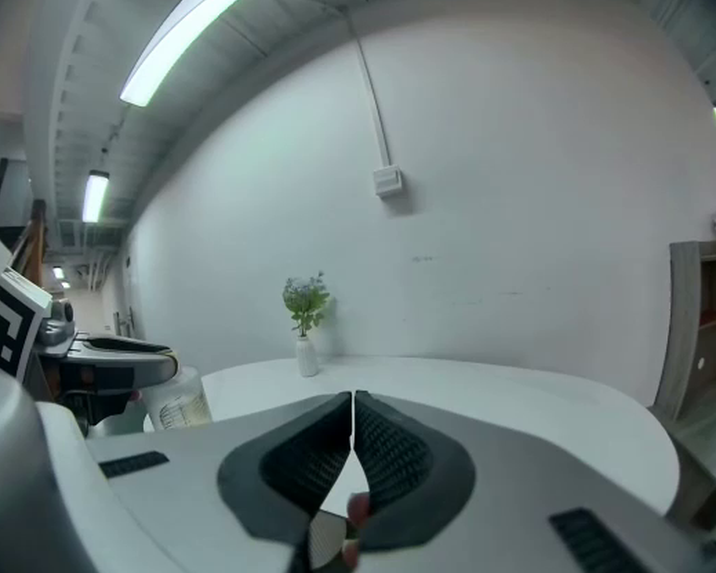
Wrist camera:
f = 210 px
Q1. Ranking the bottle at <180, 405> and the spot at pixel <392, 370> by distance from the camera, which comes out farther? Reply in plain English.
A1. For the bottle at <180, 405> versus the spot at pixel <392, 370>, the deeper object is the spot at pixel <392, 370>.

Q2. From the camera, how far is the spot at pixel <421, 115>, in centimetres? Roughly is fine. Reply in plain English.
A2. The distance from the camera to the spot at pixel <421, 115> is 54 cm.

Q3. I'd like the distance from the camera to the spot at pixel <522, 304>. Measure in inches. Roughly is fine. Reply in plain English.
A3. The range from the camera to the spot at pixel <522, 304> is 19 in.

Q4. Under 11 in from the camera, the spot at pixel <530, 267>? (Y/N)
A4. N

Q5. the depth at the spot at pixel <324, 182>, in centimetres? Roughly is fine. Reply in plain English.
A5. The estimated depth of the spot at pixel <324, 182> from the camera is 71 cm.

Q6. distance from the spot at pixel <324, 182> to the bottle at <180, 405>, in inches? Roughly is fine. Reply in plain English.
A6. As the crow flies, the spot at pixel <324, 182> to the bottle at <180, 405> is 30 in.

